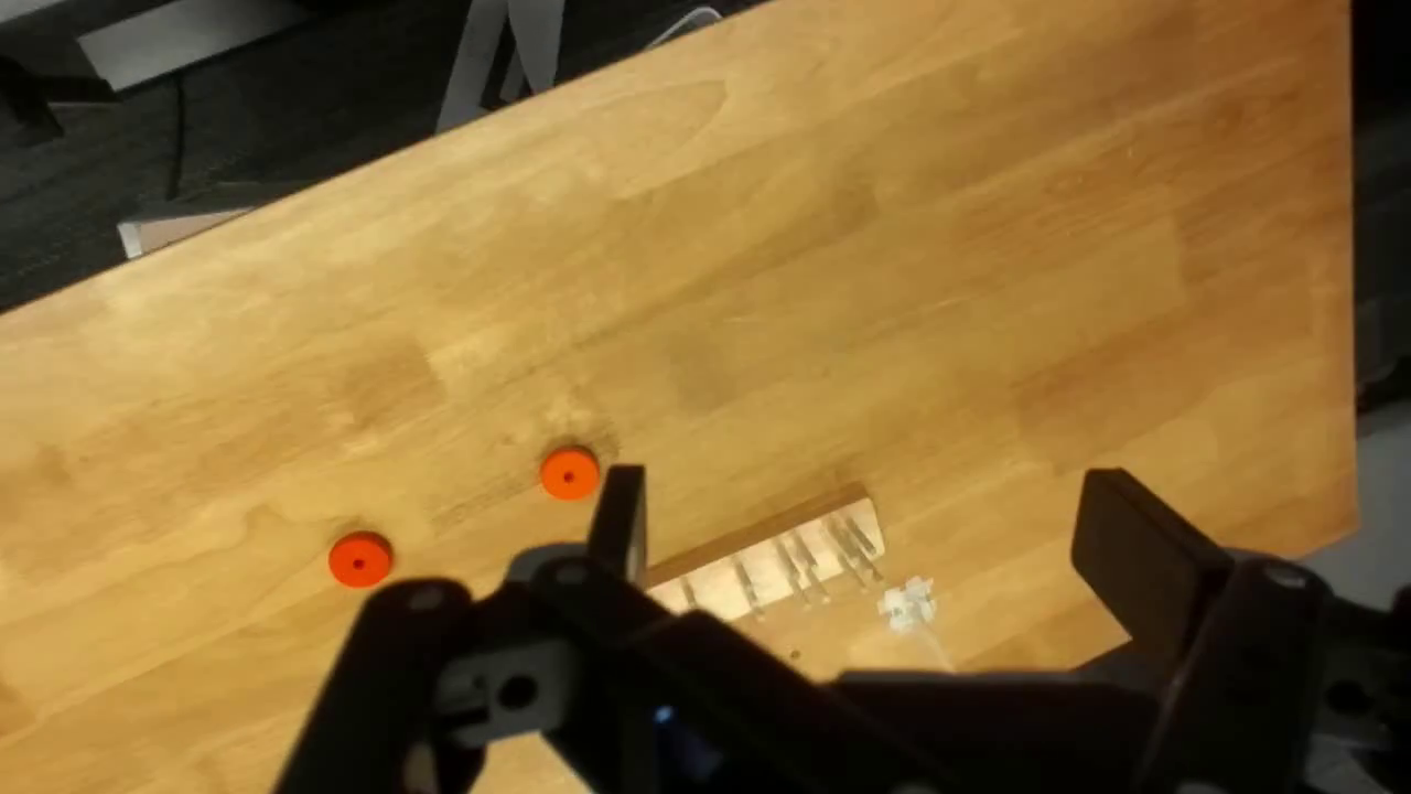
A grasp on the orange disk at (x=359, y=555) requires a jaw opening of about 3.7cm.
